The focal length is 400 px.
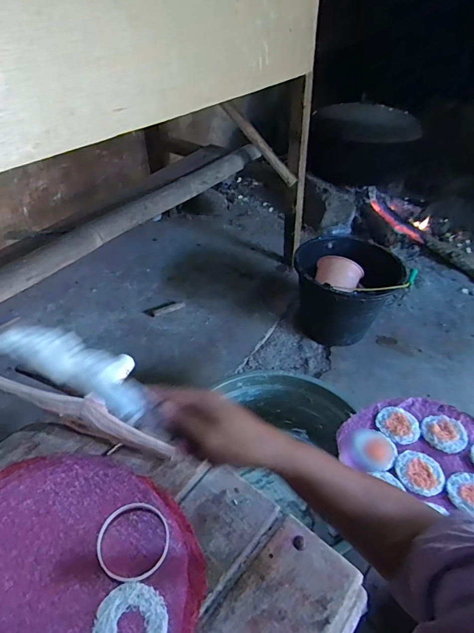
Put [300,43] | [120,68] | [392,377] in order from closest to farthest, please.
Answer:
1. [120,68]
2. [300,43]
3. [392,377]

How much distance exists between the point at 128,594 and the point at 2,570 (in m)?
0.156

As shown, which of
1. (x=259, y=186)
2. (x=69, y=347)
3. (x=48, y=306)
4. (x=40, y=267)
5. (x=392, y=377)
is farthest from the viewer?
(x=259, y=186)

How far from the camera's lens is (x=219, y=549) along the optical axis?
1.733ft

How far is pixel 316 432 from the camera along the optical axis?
98.6 cm

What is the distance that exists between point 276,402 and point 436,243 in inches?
43.01

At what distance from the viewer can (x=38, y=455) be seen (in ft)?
1.970

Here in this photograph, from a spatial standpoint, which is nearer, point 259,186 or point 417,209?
point 417,209

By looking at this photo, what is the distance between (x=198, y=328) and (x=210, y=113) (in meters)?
1.166

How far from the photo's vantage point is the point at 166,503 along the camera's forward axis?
56.0cm

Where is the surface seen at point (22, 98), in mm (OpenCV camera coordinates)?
(-294, -299, 548)

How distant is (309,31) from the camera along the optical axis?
3.397 ft

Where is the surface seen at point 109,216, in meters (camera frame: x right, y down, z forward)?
(-0.345, -0.272, 1.085)

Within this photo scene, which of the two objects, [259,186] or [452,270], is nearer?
[452,270]

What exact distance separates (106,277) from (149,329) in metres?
0.362

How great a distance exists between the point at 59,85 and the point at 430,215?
165.5 centimetres

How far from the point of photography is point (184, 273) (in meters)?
1.533

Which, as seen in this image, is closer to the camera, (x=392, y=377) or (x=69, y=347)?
(x=69, y=347)

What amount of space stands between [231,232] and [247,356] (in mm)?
783

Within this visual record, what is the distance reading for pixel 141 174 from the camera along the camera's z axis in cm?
168.3

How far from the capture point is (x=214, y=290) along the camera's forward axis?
1412 millimetres

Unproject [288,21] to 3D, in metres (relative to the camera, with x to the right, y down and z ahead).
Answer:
(0.122, -0.701, 0.952)

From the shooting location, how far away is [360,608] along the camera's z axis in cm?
51.0
